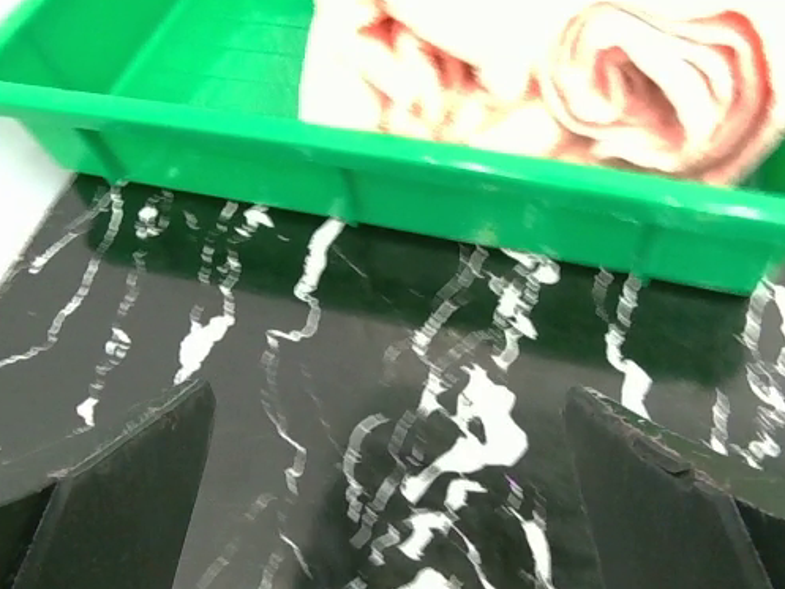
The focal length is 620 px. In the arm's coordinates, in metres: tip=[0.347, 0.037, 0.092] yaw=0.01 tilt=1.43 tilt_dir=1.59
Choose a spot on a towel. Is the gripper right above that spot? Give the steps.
Towel: at (662, 59)
Spot straight below the gripper: (412, 508)
Error right in the image: about 0.093 m
Error up in the image: about 0.129 m
Image right, in the arm's axes = (cos(yaw), sin(yaw)) = (cos(0.01), sin(0.01)) = (1.000, 0.010)
Image up, in the arm's axes = (-sin(yaw), cos(yaw)) = (-0.010, 1.000)
Move = error right * image right + error up * image up = 0.093 * (1.000, 0.010) + 0.129 * (-0.010, 1.000) = (0.092, 0.130) m
New position = tip + move = (0.347, 0.037) + (0.092, 0.130) = (0.439, 0.167) m
Distance to move = sqrt(0.092^2 + 0.130^2) = 0.159 m
Lined up (within 0.02 m)? 0.159 >= 0.02, so no
